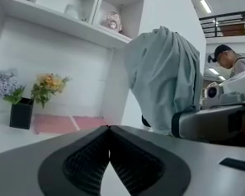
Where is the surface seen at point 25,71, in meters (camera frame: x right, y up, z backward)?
(-0.510, 0.113, -0.530)

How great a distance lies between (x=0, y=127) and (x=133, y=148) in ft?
1.922

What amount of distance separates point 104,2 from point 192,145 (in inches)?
35.13

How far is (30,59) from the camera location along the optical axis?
1.729ft

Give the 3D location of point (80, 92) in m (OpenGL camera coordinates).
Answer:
(-0.261, 0.027, -0.755)

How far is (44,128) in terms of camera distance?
0.511 m

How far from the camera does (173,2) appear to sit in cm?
112.9

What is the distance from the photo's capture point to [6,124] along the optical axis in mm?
423

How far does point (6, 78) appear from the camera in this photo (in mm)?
291

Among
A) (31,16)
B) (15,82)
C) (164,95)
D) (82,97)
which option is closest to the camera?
(164,95)

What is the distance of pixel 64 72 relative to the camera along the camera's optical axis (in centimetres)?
66.1

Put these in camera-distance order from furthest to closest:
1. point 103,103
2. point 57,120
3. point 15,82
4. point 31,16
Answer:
point 103,103, point 57,120, point 31,16, point 15,82

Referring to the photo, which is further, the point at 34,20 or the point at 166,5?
the point at 166,5

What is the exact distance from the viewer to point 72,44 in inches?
25.10

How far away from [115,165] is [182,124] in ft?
0.229

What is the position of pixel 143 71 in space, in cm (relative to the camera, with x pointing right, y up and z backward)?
(2.3, 2.7, -13.1)

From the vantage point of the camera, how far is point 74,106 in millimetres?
755

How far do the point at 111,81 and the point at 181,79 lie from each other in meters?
0.698

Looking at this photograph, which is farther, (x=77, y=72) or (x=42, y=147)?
(x=77, y=72)

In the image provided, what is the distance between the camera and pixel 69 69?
0.673 metres

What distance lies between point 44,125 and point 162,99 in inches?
23.22

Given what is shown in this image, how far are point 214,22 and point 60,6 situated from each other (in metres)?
4.947

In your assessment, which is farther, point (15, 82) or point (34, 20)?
point (34, 20)
